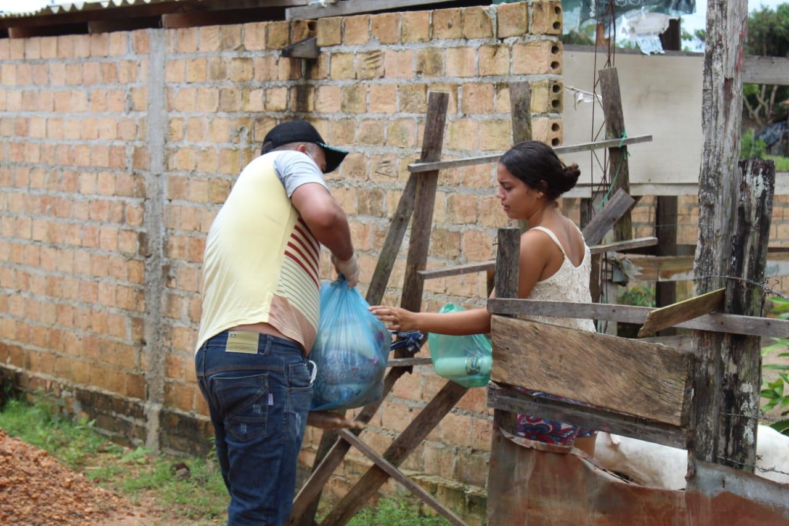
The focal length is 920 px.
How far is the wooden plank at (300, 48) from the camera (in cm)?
531.6
